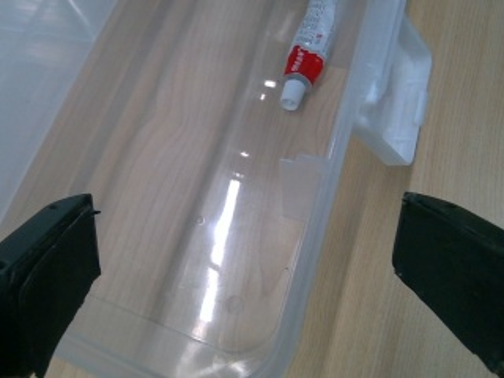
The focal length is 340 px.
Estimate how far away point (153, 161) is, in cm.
25.8
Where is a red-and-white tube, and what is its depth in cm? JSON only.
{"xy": [311, 46], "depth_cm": 24.3}
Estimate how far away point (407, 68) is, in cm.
18.2
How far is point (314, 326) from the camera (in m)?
0.201
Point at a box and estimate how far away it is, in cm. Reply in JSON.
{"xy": [207, 169], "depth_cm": 24.7}
